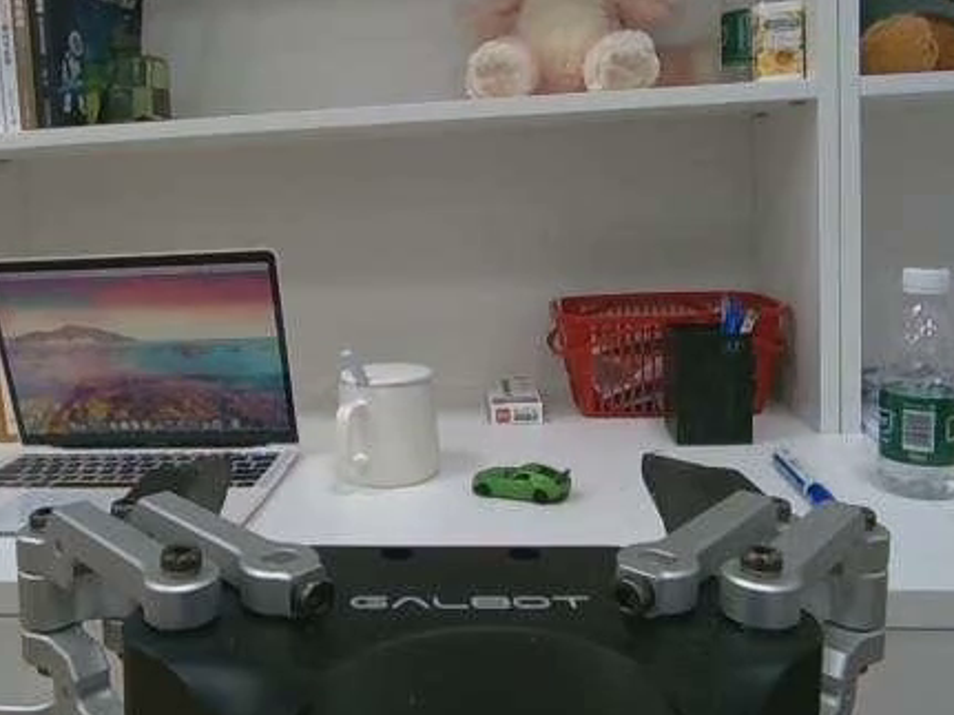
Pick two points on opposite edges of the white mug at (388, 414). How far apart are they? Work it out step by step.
Actual span ≈ 10.8 cm
Opposite edges: (388, 364), (388, 485)
Apparent span = 485 - 364 = 121 px
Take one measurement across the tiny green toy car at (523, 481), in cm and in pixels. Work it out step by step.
Actual span ≈ 8.1 cm
Opposite edges: (475, 476), (569, 487)
Apparent span = √((569 - 475)² + (487 - 476)²) = 95 px
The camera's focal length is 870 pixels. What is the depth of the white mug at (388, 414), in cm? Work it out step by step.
Distance from the camera = focal length × actual span / apparent span = 870 × 10.8 / 121 = 77.7 cm
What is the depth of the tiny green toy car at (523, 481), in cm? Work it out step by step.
Distance from the camera = focal length × actual span / apparent span = 870 × 8.1 / 95 = 74.2 cm
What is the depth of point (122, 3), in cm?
110.2
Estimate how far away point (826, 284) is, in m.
0.84
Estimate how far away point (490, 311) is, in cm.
112.1
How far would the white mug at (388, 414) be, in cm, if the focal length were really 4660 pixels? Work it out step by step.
Distance from the camera = focal length × actual span / apparent span = 4660 × 10.8 / 121 = 415.9 cm
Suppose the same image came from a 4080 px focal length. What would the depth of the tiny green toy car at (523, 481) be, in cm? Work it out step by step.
Distance from the camera = focal length × actual span / apparent span = 4080 × 8.1 / 95 = 347.9 cm
